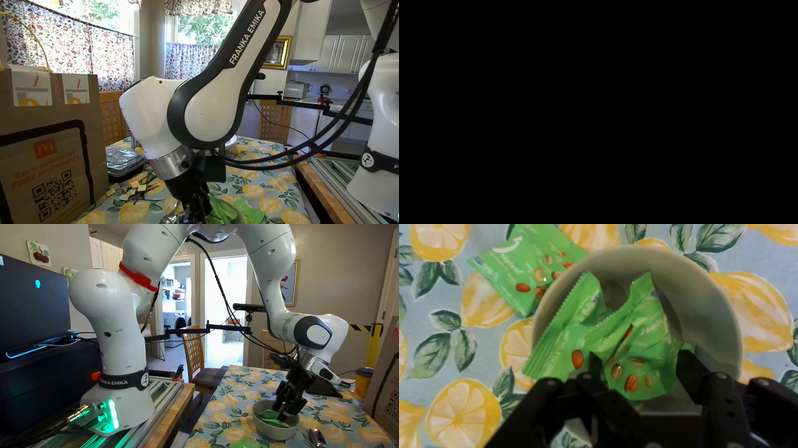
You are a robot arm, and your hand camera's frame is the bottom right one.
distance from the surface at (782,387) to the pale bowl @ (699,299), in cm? 7.8 cm.
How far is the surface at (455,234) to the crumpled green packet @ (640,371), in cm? 25.3 cm.
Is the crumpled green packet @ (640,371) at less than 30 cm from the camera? Yes.
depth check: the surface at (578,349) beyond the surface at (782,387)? Yes.
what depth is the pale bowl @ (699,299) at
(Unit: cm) 16.8 cm.
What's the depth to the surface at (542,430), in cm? 9.2 cm.
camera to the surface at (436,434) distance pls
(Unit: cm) 22.8 cm.
